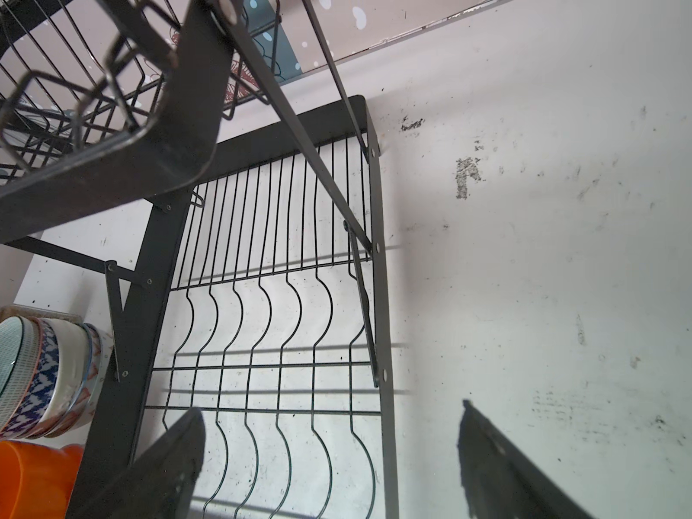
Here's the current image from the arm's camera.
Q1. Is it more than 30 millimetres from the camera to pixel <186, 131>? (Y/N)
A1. Y

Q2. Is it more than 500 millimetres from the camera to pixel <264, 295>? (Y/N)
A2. N

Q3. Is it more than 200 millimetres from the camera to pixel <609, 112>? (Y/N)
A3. Y

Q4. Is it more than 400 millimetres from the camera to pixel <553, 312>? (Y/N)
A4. N

